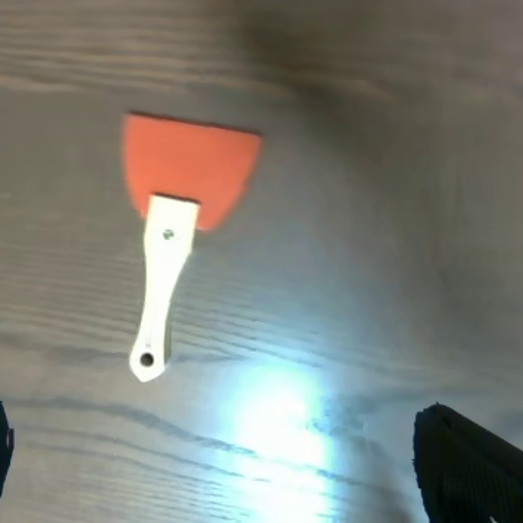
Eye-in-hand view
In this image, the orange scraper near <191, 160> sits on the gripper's left.
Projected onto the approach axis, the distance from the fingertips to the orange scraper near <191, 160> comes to 24.9 cm.
